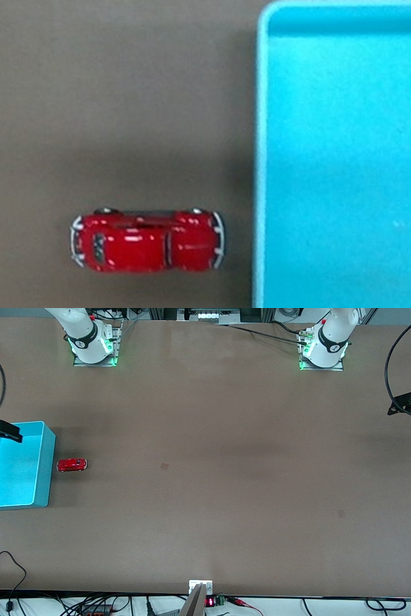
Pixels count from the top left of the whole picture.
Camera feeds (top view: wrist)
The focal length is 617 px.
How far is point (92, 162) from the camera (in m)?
0.47
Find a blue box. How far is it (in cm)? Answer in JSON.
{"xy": [392, 228], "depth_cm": 47.1}
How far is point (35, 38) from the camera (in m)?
0.45
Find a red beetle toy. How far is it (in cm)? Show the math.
Pixel: (146, 243)
Edge pixels: (71, 241), (224, 241)
Size in the image = 224 − 71 = 153 px
Actual size ≈ 11.5 cm
Distance from the camera = focal length × actual size ÷ size in the image = 617 × 11.5 ÷ 153 = 46.4 cm
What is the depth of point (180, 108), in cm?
46.0
